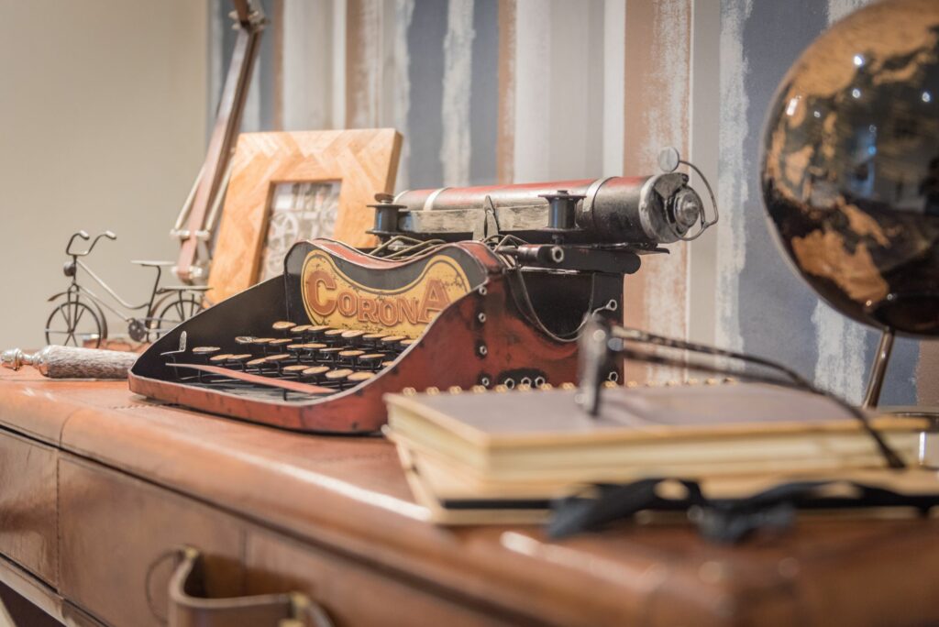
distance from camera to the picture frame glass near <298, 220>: 111.1 centimeters
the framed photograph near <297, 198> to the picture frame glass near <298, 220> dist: 2.1 centimeters
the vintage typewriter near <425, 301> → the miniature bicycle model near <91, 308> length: 46.2 centimeters
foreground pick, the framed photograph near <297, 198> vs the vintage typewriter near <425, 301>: The vintage typewriter
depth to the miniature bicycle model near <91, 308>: 114.5 centimeters
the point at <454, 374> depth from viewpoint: 72.7 centimeters
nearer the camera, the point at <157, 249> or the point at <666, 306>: The point at <666, 306>
